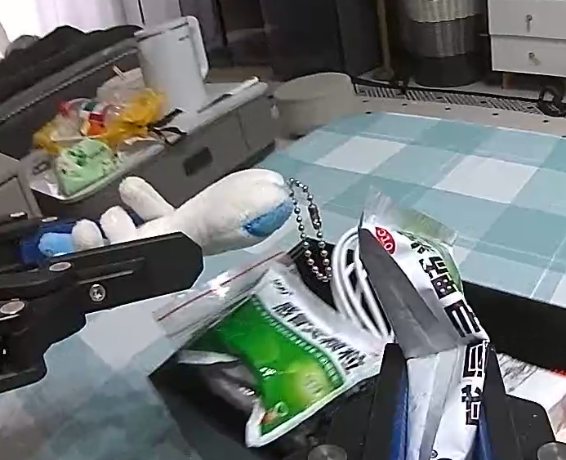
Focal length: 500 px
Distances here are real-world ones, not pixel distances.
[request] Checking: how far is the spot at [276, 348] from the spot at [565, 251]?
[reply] roughly 24.3 centimetres
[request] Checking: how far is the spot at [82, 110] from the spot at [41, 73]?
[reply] roughly 89.8 centimetres
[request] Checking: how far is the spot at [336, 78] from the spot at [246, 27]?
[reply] roughly 124.6 centimetres
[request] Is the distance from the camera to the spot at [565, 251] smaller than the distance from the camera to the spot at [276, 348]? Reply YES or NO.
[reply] NO
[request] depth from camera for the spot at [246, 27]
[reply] roughly 274.8 centimetres
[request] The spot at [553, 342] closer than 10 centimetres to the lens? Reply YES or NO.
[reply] NO
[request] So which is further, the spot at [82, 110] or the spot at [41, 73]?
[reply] the spot at [41, 73]
